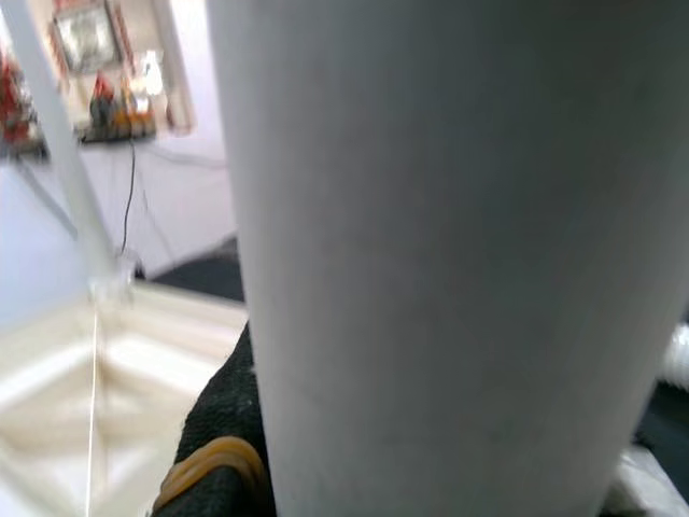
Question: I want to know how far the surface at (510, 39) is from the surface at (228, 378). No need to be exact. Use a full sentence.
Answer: In the real scene, the surface at (510, 39) and the surface at (228, 378) are separated by 6 centimeters, point to point.

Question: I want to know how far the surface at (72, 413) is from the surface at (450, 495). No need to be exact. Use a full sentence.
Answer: In the real scene, the surface at (72, 413) and the surface at (450, 495) are separated by 39 centimeters, point to point.

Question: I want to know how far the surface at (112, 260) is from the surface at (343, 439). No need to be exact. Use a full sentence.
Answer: In the real scene, the surface at (112, 260) and the surface at (343, 439) are separated by 56 centimeters, point to point.

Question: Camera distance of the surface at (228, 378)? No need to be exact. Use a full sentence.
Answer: In this image, the depth of the surface at (228, 378) is roughly 8 centimeters.

